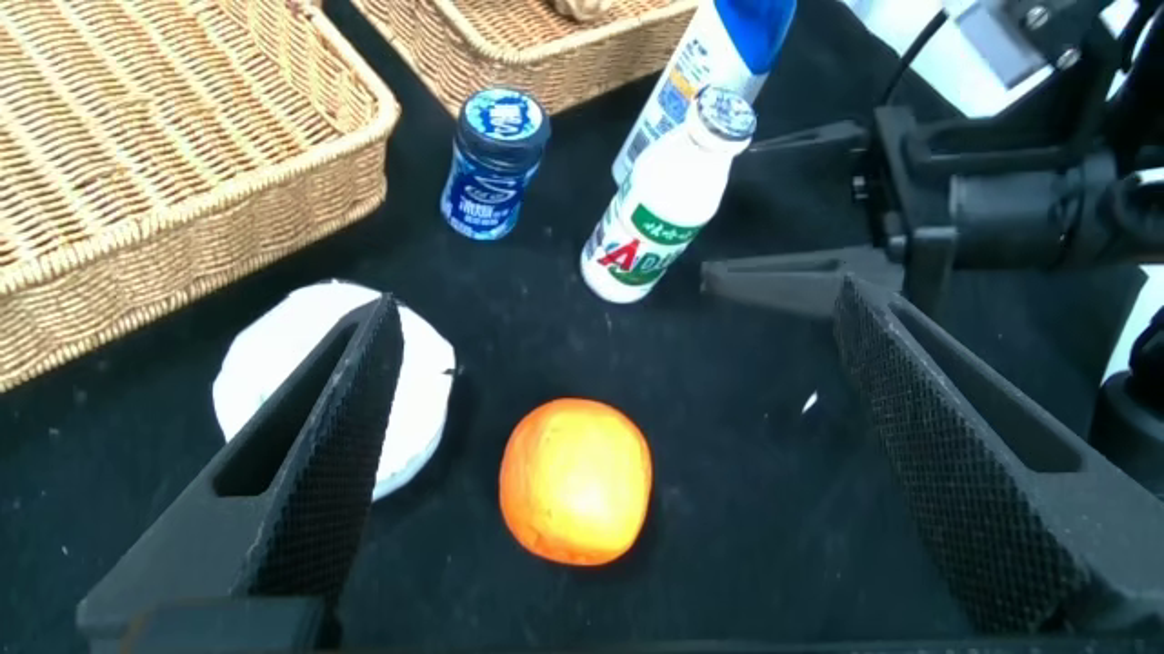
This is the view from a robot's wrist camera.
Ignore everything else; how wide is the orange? Roughly 6.9 cm
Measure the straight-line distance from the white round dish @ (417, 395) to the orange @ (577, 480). Roughly 8.7 cm
